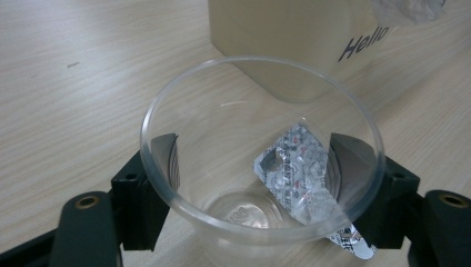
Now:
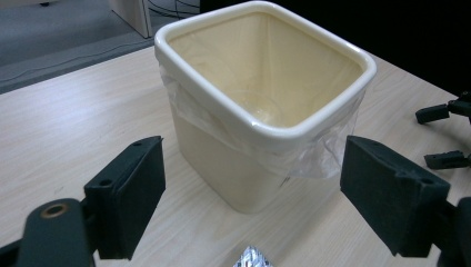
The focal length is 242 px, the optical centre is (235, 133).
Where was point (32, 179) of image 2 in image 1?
[44, 54]
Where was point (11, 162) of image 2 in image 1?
[23, 39]
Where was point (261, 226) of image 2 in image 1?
[311, 115]
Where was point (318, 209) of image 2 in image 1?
[382, 107]
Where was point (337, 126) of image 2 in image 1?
out of view
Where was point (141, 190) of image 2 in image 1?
on the gripper
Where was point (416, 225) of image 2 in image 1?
on the gripper
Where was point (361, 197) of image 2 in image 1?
on the gripper
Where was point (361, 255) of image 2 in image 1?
[445, 156]
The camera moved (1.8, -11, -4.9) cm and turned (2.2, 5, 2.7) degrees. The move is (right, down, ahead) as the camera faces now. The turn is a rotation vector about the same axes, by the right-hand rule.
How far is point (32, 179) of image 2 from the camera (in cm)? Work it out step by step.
In image 1: (44, 54)
Lens distortion: small
Without the rotation = (44, 54) rotated by (-2.2, -5, -2.7) degrees = (6, 69)
Parallax in y = 69 - 179 = -110 px
Pixels from centre = 69 - 133 = -64 px
Depth = (focal length * move down - pixels from centre * move ahead) / parallax = (242 * (-11) - (-64) * (-4.9)) / (-110) = (-2662 - 313.6) / (-110) = -2975.6 / (-110) = 27.1 cm
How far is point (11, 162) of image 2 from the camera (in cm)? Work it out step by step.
In image 1: (23, 39)
Lens distortion: small
Without the rotation = (23, 39) rotated by (-2.2, -5, -2.7) degrees = (-19, 53)
Parallax in y = 53 - 162 = -109 px
Pixels from centre = 53 - 133 = -80 px
Depth = (focal length * move down - pixels from centre * move ahead) / parallax = (242 * (-11) - (-80) * (-4.9)) / (-109) = (-2662 - 392) / (-109) = -3054 / (-109) = 28.0 cm
